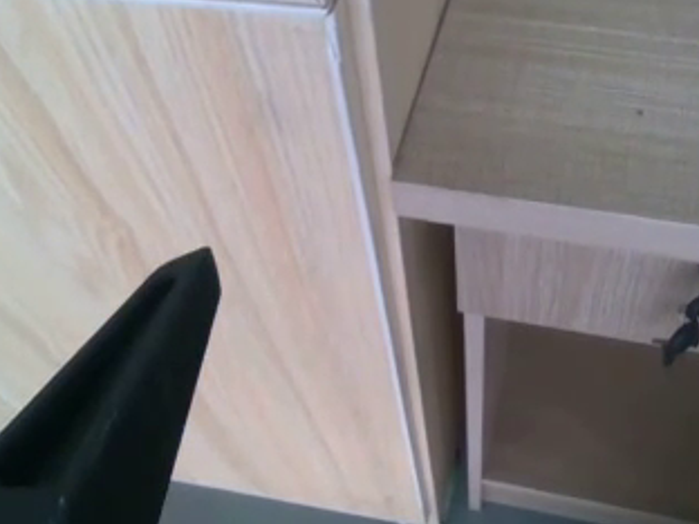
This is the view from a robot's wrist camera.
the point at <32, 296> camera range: 52.3 cm
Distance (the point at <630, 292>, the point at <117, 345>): 33.7 cm
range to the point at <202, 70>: 30.0 cm
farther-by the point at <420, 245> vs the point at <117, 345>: 31.1 cm
